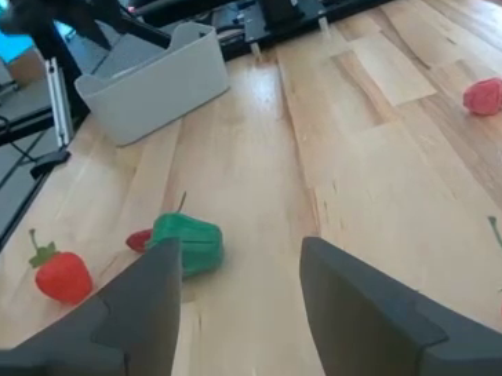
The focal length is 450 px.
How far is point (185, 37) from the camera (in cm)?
68.1
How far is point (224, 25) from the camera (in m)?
0.863
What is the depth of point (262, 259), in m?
0.319
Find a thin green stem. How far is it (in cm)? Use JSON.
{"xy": [491, 218], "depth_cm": 27.1}
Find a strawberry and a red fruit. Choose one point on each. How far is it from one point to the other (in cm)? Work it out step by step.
Strawberry: pixel (62, 273), depth ≈ 35.4 cm
Red fruit: pixel (135, 241), depth ≈ 37.9 cm
Gap in the image plane ≈ 5.8 cm
Depth gap = 37.9 - 35.4 = 2.5 cm
Distance = sqrt(gap in the image plane^2 + depth gap^2) = sqrt(5.8^2 + 2.5^2) = 6.3 cm
